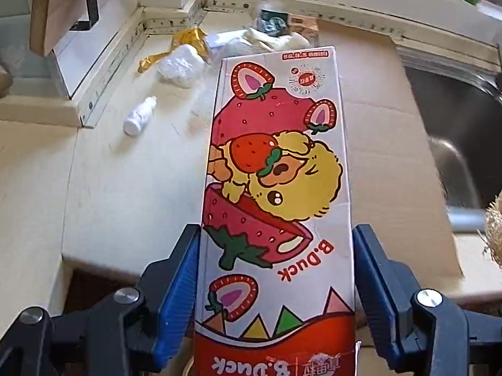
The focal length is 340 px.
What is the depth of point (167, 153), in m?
0.406
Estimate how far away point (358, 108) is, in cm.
48.8
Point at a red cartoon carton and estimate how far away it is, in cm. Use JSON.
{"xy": [276, 250], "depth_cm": 10.0}
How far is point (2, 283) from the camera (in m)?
0.263
